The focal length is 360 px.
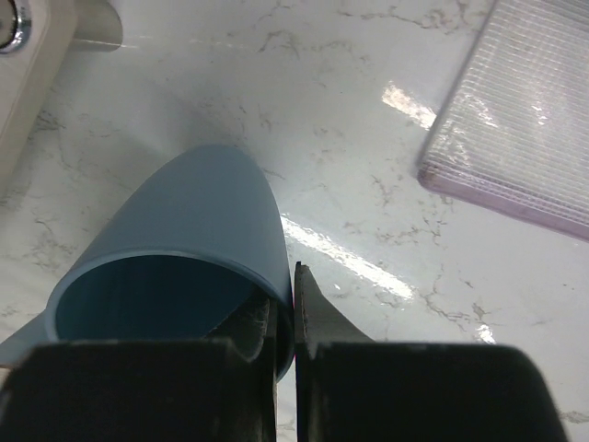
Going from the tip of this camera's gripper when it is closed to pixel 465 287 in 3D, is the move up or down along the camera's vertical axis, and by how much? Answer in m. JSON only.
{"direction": "down", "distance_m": 0.020}

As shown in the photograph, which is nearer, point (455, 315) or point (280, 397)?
point (280, 397)

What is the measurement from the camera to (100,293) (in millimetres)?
130

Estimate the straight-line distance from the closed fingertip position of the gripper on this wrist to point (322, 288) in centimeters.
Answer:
9.2

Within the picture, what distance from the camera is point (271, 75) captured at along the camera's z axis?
0.19 meters

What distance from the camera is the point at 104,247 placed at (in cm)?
9.9

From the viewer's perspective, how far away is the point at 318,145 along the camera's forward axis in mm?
198

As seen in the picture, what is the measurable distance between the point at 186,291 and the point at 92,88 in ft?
0.43

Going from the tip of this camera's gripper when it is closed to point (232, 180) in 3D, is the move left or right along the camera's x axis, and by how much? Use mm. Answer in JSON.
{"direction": "left", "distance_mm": 23}

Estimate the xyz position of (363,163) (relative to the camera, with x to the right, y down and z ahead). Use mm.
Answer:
(39, -32, 198)

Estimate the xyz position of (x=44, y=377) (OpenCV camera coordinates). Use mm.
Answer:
(-22, 14, 32)

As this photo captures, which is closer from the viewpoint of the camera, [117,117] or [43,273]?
[117,117]

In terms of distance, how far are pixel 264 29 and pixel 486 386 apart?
0.19 metres

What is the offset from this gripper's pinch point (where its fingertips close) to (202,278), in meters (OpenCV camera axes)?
(-0.040, 0.006, 0.019)

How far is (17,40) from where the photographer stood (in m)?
0.13

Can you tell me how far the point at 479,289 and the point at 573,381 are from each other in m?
0.10

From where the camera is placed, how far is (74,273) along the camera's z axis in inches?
3.85

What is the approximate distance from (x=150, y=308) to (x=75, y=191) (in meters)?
0.13

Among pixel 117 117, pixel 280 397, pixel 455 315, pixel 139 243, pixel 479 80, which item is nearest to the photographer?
pixel 280 397

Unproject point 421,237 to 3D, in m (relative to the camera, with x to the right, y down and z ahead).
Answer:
(0.076, 0.009, 0.212)

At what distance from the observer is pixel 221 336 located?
0.08 meters

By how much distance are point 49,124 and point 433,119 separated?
8.65 inches

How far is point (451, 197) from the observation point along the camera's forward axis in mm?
196

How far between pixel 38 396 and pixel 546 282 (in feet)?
0.83

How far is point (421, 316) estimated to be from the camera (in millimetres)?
235

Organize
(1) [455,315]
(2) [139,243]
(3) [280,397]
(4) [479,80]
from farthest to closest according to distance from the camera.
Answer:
(1) [455,315] → (4) [479,80] → (2) [139,243] → (3) [280,397]
